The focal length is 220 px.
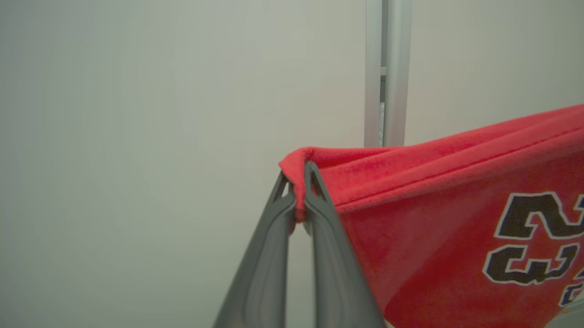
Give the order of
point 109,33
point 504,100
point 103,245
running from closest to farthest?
point 109,33 → point 103,245 → point 504,100

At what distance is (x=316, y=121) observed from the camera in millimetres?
414

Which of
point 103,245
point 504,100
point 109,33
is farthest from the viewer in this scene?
point 504,100

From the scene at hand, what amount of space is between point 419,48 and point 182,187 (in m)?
0.515

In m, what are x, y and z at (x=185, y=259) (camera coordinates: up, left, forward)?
(-0.210, 0.215, 0.433)

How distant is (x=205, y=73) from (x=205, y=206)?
9.62 inches

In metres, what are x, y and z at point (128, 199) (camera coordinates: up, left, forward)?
(-0.082, 0.299, 0.388)

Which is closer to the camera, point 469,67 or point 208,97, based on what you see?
point 208,97

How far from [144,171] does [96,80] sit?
173 millimetres

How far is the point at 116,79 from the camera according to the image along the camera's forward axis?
0.364 meters

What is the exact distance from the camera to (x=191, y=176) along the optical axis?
1.317 ft

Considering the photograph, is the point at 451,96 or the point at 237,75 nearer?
the point at 237,75

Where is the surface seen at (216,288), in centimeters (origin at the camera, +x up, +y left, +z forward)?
(-28.0, 16.1, 45.0)

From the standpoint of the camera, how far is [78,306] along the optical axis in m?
0.423

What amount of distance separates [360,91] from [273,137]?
183 mm

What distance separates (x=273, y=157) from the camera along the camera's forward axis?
1.374 feet

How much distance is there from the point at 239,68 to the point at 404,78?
309mm

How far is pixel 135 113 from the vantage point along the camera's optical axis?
37.3 centimetres

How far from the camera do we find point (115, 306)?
17.03 inches

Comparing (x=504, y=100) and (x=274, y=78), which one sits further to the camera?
(x=504, y=100)

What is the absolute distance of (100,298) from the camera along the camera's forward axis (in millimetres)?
425

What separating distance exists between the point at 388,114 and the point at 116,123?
49.8 cm

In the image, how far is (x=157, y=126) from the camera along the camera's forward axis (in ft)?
1.248
